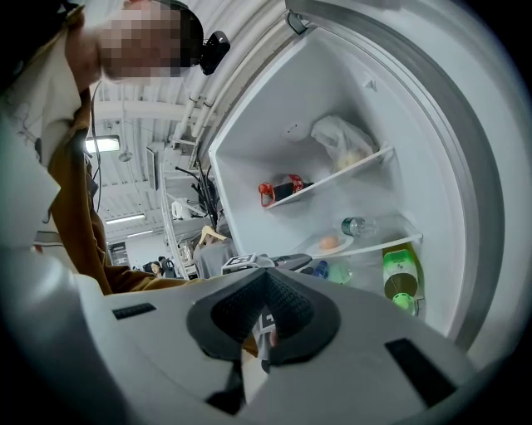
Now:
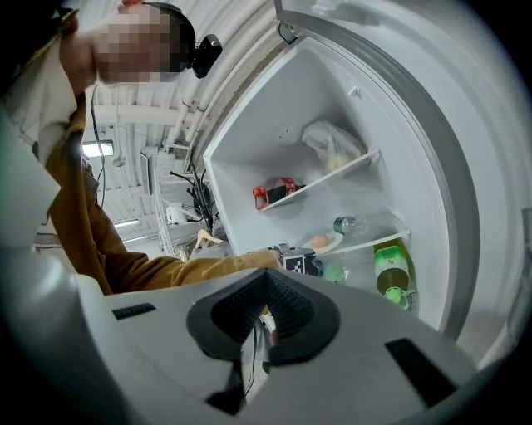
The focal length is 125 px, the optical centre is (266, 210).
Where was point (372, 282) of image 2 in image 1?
[379, 286]
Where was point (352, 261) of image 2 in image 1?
[358, 263]
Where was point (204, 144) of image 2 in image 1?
[210, 139]
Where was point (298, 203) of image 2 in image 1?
[304, 202]
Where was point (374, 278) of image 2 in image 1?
[382, 282]
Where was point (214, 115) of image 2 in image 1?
[221, 111]
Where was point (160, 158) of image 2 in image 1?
[167, 153]
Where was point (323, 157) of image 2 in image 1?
[333, 154]
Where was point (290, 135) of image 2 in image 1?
[299, 130]
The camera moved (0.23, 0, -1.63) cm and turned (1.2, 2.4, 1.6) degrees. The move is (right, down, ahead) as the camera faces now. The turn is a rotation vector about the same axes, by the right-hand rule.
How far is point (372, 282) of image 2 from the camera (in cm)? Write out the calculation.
Match in image 1: (379, 286)
Lens distortion: too large to triangulate
Estimated depth ≈ 42.8 cm
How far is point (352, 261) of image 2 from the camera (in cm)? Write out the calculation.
Match in image 1: (358, 263)
Lens distortion: too large to triangulate
Estimated depth ≈ 51.0 cm
